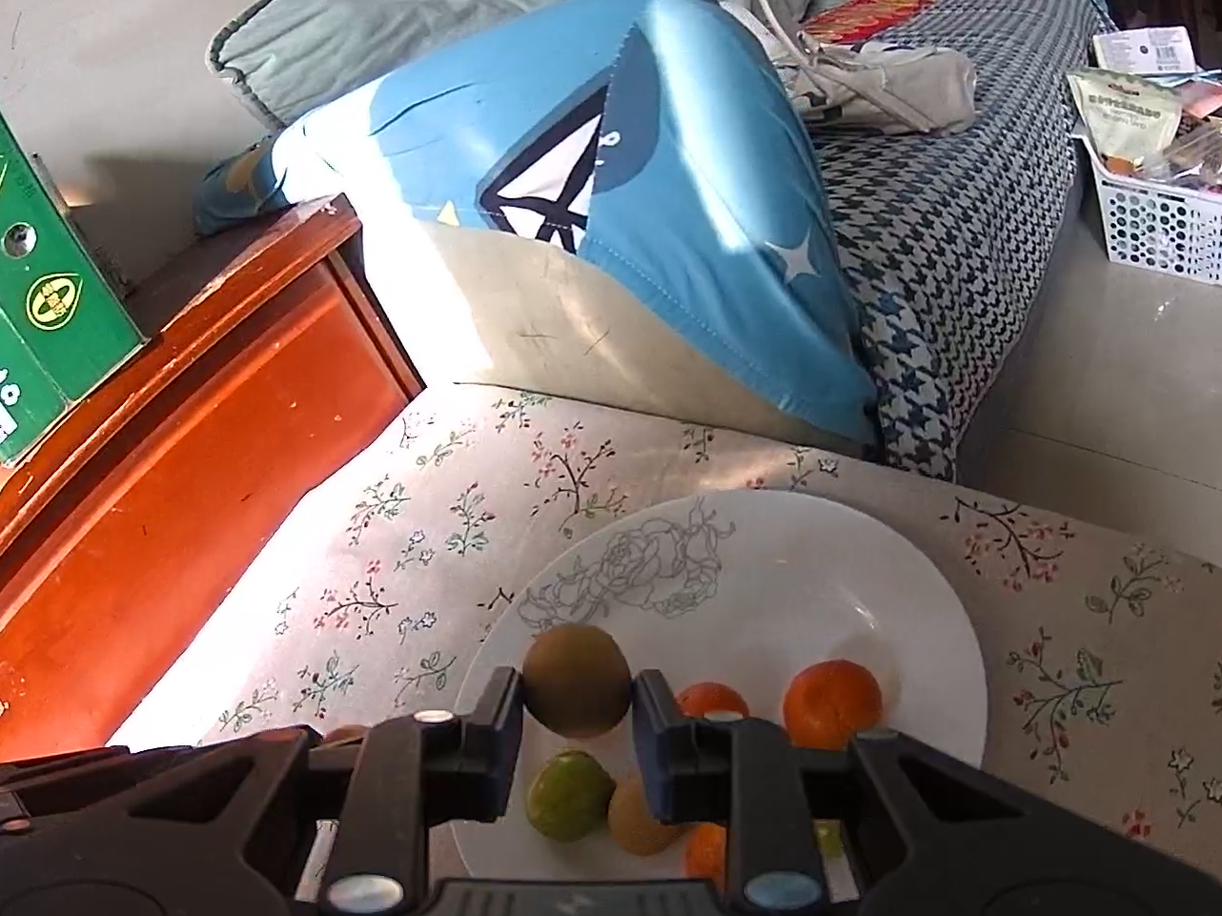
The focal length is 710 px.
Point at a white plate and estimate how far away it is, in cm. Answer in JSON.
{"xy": [738, 590], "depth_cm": 28.6}
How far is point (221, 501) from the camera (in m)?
0.434
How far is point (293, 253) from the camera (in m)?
0.408
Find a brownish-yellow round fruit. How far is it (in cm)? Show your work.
Position in the image: (574, 667)
Opposite edges: (576, 624), (576, 739)
Apparent size = 739 − 624 = 115 px
Physical size ≈ 2.4 cm
Depth = focal length × physical size / apparent size = 710 × 2.4 / 115 = 14.8 cm
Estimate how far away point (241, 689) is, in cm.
37.7
